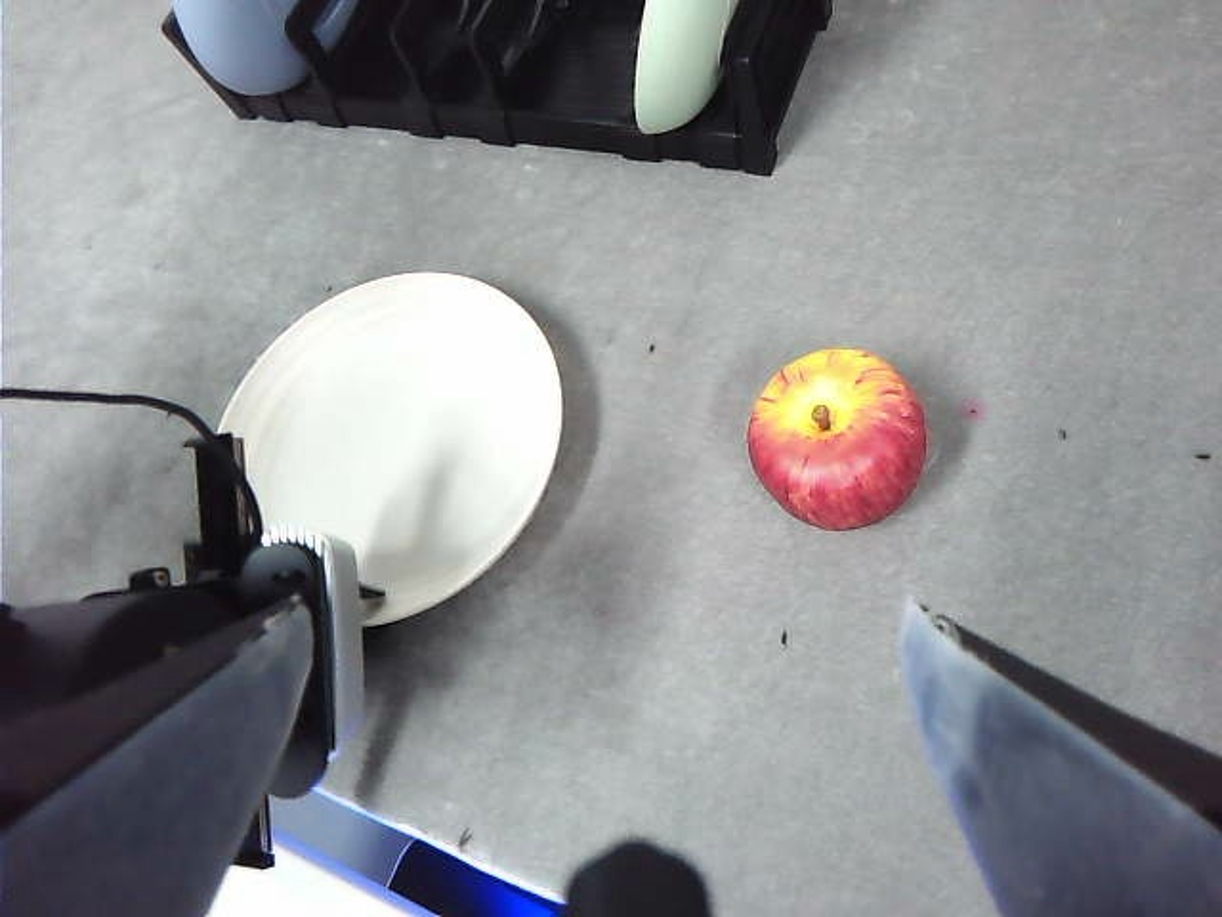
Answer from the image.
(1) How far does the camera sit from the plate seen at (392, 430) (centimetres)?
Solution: around 47.4 cm
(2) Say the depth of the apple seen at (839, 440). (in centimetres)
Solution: around 33.3 cm
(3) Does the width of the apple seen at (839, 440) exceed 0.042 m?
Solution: yes
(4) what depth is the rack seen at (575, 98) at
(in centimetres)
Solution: around 52.8 cm
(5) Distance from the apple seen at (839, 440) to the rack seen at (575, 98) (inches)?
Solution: around 12.2 in
